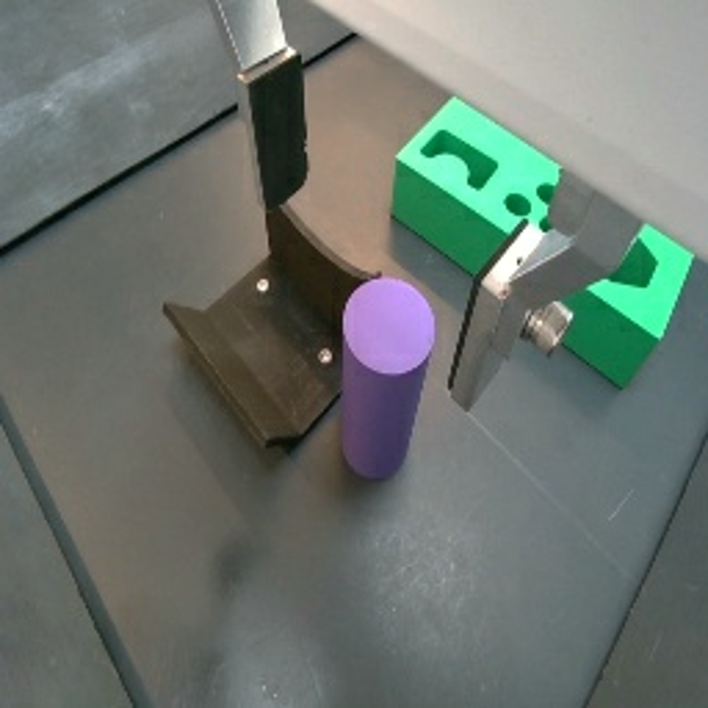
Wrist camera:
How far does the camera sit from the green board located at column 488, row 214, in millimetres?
346 millimetres

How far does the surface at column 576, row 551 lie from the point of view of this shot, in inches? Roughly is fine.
11 inches

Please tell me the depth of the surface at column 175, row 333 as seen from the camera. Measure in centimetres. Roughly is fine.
35 centimetres

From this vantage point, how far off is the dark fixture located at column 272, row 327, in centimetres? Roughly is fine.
35 centimetres

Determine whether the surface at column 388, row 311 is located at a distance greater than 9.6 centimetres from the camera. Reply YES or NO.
YES

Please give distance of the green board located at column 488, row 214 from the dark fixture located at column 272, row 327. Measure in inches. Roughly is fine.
7 inches

